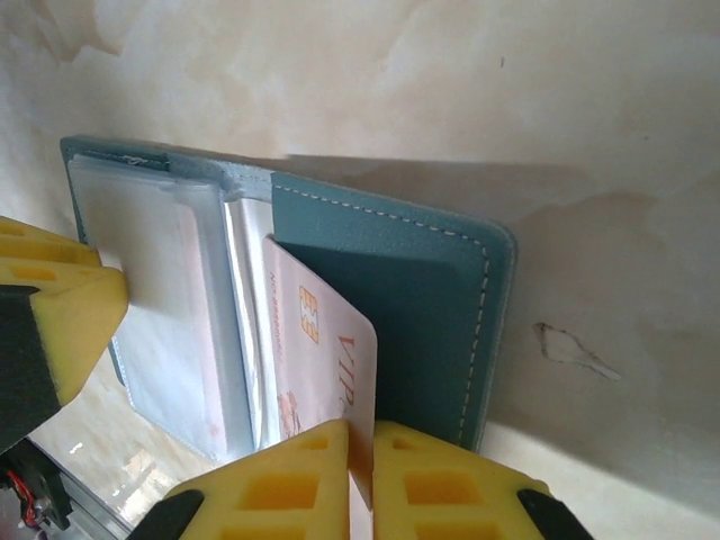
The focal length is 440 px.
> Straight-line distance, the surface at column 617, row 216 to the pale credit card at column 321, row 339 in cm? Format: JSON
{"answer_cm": 6.2}
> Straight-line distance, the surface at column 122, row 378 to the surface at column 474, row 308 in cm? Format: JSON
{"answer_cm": 16.6}
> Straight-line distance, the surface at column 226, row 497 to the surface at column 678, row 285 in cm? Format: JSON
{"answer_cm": 7.6}
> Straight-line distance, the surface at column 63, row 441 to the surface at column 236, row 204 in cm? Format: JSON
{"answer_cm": 27.9}
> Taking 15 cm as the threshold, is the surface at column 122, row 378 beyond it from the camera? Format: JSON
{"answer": true}
